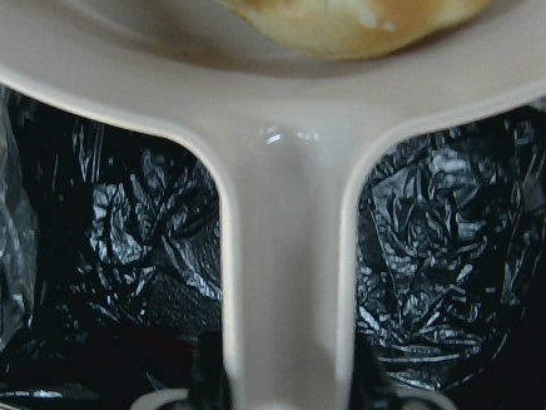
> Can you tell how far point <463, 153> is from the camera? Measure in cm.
30.8
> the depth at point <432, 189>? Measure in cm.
31.5
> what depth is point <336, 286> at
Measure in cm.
13.8
